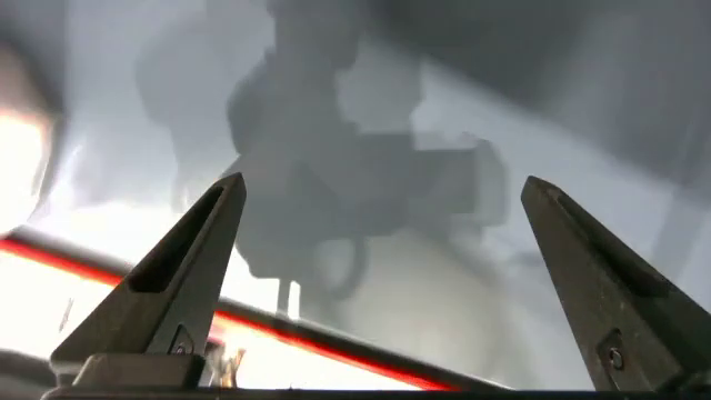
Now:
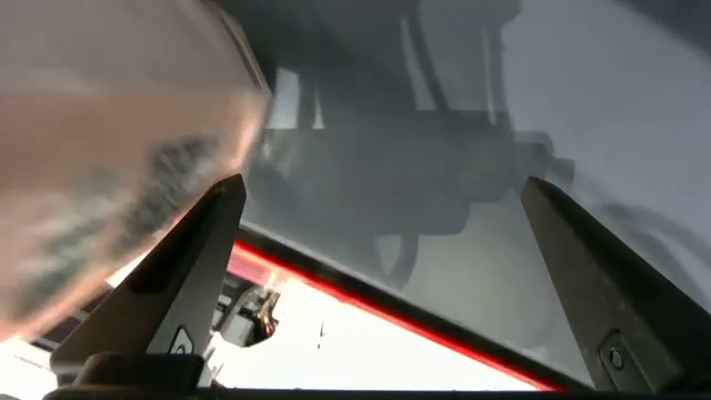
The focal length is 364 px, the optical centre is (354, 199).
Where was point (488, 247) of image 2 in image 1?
[262, 244]
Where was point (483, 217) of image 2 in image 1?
[252, 216]
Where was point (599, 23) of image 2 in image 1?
[313, 50]
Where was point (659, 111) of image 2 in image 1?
[381, 113]
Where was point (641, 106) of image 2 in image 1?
[365, 110]
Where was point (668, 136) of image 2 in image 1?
[394, 132]
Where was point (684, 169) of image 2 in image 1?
[416, 158]
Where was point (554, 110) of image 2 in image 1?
[293, 119]
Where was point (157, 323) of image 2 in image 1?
on the gripper
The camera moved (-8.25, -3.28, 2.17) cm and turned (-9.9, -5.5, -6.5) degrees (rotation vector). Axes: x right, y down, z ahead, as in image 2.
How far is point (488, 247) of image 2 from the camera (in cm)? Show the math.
Same point in image 1: (262, 244)
Lens distortion: small
Without the rotation = (262, 244) rotated by (9.9, 5.5, 6.5) degrees = (298, 172)
Parallax in x = 298 - 488 = -190 px
Pixels from centre = 298 - 354 = -56 px
Depth = (focal length × move right - pixels from centre × move ahead) / parallax = (364 × (-8.25) - (-56) × 2.17) / (-190) = (-3003 - (-121.52)) / (-190) = -2881.48 / (-190) = 15.2 cm
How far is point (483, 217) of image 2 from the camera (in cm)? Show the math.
Same point in image 1: (252, 216)
Lens distortion: small
Without the rotation = (252, 216) rotated by (9.9, 5.5, 6.5) degrees = (290, 144)
Parallax in x = 290 - 483 = -193 px
Pixels from centre = 290 - 354 = -64 px
Depth = (focal length × move right - pixels from centre × move ahead) / parallax = (364 × (-8.25) - (-64) × 2.17) / (-193) = (-3003 - (-138.88)) / (-193) = -2864.12 / (-193) = 14.8 cm
